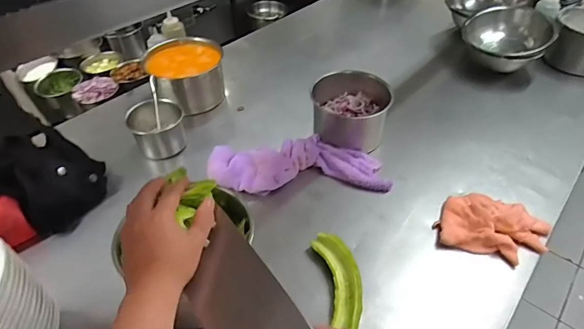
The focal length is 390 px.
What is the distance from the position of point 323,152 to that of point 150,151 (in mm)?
381

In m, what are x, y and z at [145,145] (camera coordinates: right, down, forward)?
(-0.320, -0.041, 0.854)

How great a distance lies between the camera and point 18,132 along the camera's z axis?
156.9cm

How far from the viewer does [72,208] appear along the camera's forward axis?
0.742m

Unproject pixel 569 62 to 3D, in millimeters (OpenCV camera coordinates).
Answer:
(808, -296, 1112)

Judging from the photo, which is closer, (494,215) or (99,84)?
(494,215)

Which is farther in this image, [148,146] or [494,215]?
[148,146]

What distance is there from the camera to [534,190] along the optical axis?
2.512 ft

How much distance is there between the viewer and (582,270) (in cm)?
150.6

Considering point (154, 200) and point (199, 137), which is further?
point (199, 137)

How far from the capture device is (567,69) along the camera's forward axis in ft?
3.697

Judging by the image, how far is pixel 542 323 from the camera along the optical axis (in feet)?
4.545

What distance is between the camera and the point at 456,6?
50.21 inches

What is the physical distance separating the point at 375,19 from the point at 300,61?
1.619 ft

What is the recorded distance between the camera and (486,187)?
797 mm

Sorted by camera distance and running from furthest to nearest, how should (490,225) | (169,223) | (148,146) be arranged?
(148,146), (490,225), (169,223)

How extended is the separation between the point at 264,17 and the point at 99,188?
1.699 metres

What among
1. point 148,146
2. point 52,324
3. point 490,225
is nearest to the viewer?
point 52,324

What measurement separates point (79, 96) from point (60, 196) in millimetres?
414

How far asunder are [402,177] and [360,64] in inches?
25.04

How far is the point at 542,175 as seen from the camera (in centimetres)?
81.1

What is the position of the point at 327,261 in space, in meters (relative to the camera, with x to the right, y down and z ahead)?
(0.059, 0.162, 0.646)

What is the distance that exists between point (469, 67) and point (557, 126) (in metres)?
0.332
